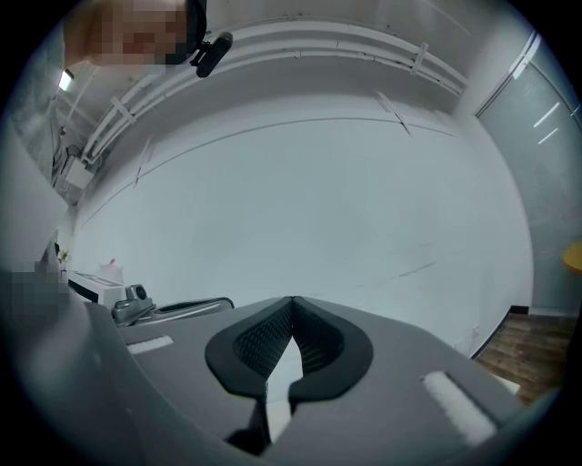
front-most of point <412, 258>, point <406, 136>: Point <412, 258>
point <254, 194> depth value: 693 mm
point <407, 280> distance to camera: 541 mm
viewer distance to point <265, 134>: 774 mm
point <301, 182> to point <265, 134> straight line: 443 mm
point <178, 259> distance from viewpoint: 665 mm
